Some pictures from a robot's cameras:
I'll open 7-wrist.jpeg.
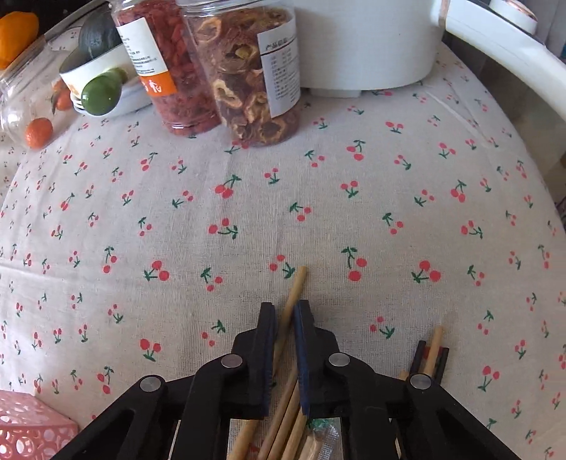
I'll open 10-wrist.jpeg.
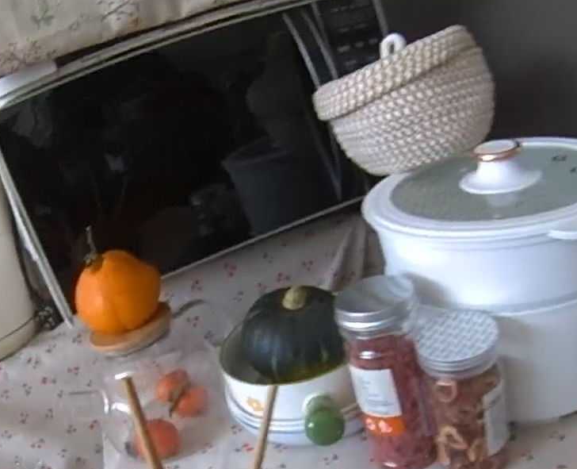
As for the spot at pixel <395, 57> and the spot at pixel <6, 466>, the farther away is the spot at pixel <6, 466>.
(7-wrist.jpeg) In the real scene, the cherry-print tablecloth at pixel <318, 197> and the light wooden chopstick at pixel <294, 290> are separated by 5.5 cm, point to point.
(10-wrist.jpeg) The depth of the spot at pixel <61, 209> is 58.0 cm.
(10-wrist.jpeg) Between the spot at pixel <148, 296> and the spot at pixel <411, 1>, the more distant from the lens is the spot at pixel <411, 1>.
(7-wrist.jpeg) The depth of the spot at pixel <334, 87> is 16.6 cm.
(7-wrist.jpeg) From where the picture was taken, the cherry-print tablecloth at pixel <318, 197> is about 14.8 cm away.
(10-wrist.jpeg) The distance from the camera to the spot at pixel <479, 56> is 50.8 cm.
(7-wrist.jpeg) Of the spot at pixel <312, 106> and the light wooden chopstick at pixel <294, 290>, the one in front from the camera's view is the light wooden chopstick at pixel <294, 290>.
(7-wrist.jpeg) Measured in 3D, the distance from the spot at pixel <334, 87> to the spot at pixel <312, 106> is 2.3 cm.
